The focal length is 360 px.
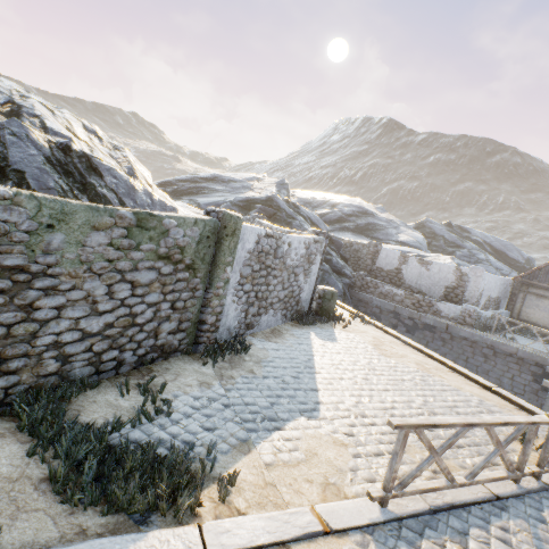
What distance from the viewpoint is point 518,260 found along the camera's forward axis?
130 ft

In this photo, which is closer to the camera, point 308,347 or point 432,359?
point 308,347

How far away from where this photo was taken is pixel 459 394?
31.7 feet

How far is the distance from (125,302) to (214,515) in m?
3.54

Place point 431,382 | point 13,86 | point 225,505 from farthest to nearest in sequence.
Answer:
point 13,86
point 431,382
point 225,505

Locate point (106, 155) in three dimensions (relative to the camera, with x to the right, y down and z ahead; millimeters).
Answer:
(-6734, -4785, 14191)

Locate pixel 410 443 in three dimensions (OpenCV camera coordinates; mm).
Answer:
(2428, 3010, 6697)

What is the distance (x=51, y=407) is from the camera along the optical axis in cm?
492

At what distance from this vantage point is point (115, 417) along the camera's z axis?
16.5 ft

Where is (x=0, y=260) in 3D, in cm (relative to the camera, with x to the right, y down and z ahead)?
(-335, -17, 437)

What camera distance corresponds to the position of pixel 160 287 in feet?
22.4

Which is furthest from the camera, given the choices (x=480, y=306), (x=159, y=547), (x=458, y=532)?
(x=480, y=306)

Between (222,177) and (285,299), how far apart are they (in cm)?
2095

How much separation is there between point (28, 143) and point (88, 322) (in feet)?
14.6

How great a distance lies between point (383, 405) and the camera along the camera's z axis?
26.1ft

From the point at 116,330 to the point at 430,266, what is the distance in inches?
754

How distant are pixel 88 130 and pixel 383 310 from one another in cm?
1791

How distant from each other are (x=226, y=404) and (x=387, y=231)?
103 ft

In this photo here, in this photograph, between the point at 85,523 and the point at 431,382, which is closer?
the point at 85,523

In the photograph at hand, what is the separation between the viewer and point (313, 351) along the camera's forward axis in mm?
10158

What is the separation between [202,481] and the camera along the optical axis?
4.46 metres

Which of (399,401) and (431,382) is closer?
(399,401)

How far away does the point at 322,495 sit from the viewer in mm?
4904
